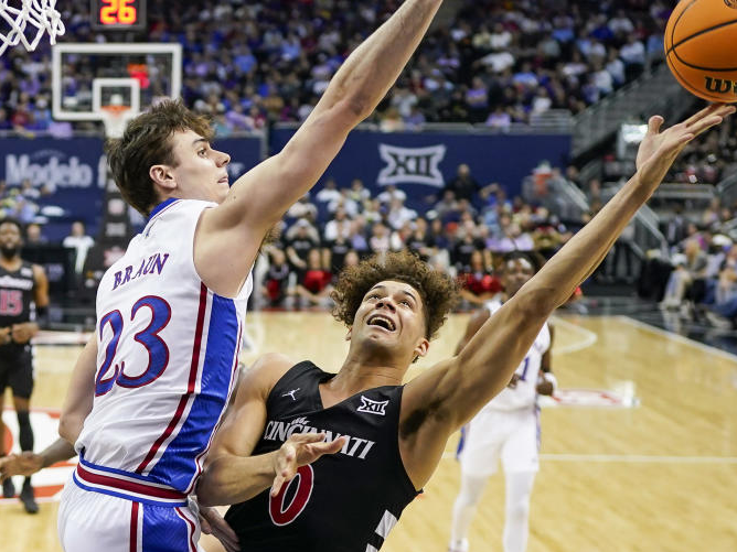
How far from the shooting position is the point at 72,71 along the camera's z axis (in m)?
19.0

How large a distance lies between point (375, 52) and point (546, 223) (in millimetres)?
16919

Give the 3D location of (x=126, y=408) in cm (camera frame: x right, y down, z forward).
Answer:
(-55, 30, 263)

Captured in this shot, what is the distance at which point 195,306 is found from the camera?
103 inches

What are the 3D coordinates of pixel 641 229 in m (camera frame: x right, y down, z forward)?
(4.79, -0.81, 20.44)

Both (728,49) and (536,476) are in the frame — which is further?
(536,476)

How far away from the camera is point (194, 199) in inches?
112

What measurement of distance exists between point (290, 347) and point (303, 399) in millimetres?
11272

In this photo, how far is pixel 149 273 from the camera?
2.68 m

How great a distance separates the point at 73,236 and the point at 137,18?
238 inches

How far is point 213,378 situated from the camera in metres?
2.66

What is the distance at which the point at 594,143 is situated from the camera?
2296 cm

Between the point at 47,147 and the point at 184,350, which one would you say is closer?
the point at 184,350

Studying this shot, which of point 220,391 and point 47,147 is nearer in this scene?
point 220,391

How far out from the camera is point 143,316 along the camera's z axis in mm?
2640

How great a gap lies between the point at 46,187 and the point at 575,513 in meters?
14.7

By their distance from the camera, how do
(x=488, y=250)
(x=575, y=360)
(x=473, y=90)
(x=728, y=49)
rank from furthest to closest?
(x=473, y=90)
(x=488, y=250)
(x=575, y=360)
(x=728, y=49)

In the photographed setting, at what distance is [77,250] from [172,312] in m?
16.4

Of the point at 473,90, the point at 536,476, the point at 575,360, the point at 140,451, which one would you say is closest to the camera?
the point at 140,451

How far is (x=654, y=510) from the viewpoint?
25.9ft

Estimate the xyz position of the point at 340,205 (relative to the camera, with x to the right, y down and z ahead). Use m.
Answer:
(-0.48, -1.20, 19.76)

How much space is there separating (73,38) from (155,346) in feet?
74.8

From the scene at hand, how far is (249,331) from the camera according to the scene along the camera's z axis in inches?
612
